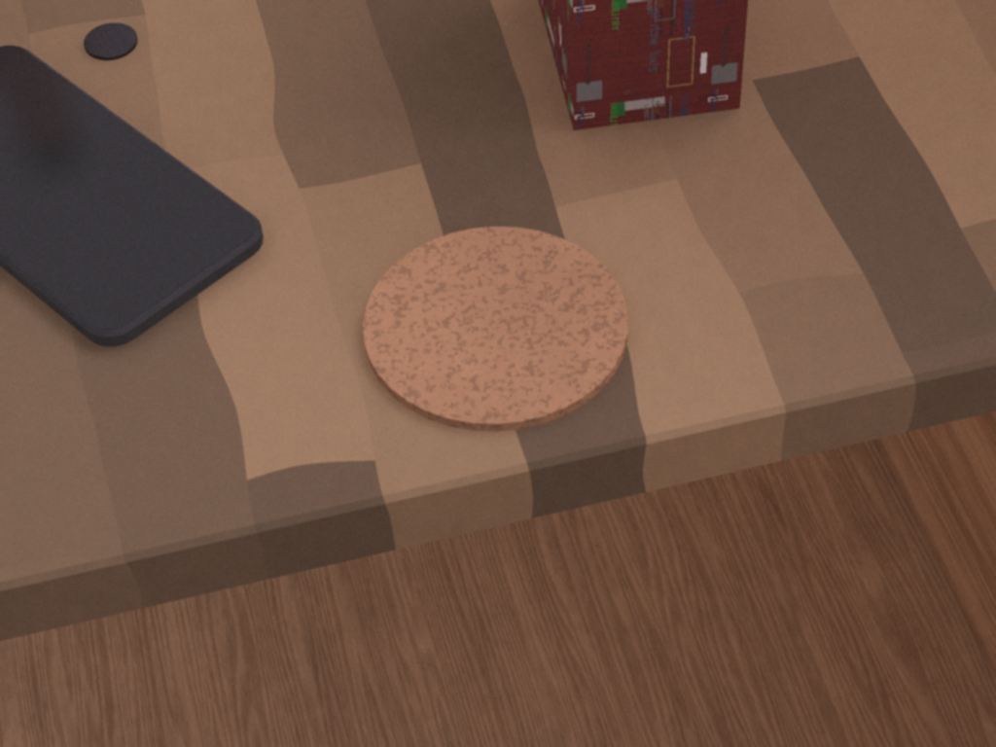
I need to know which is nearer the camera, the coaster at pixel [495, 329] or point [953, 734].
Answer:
the coaster at pixel [495, 329]
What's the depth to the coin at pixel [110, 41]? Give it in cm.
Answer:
78.5 cm
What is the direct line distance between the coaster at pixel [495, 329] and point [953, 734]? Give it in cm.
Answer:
88.0 cm
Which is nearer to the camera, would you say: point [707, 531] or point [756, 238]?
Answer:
point [756, 238]
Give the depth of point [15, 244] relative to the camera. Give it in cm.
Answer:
70.4 cm
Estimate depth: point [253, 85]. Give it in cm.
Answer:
76.8 cm
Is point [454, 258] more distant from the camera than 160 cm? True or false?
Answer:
false
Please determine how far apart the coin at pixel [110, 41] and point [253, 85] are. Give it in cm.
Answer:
6.4 cm
